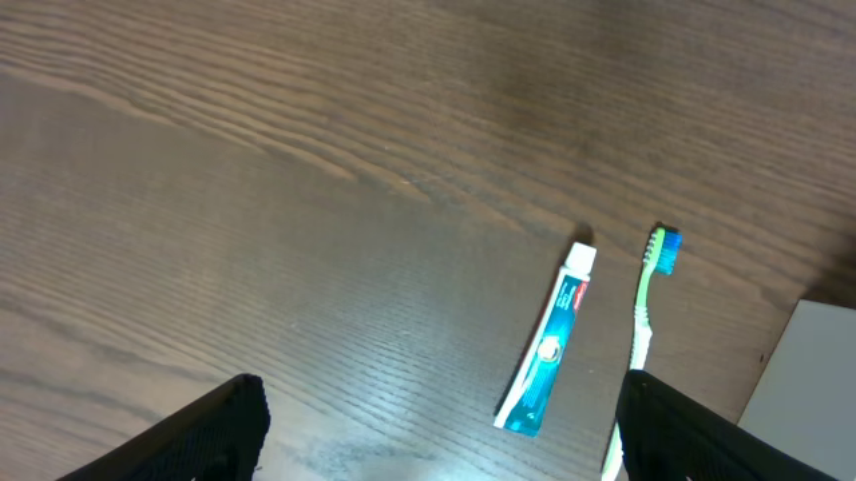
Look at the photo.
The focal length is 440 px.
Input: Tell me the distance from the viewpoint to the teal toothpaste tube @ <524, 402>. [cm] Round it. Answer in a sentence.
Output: The teal toothpaste tube @ <524, 402> sits 31 centimetres from the camera.
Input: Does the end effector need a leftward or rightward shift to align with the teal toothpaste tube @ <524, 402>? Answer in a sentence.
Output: The lateral correction needed for the teal toothpaste tube @ <524, 402> is to the right.
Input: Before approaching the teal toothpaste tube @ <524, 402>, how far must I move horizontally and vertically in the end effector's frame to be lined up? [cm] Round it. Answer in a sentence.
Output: To line the gripper up with the teal toothpaste tube @ <524, 402> in its own frame, it should move 7 centimetres right and 17 centimetres down.
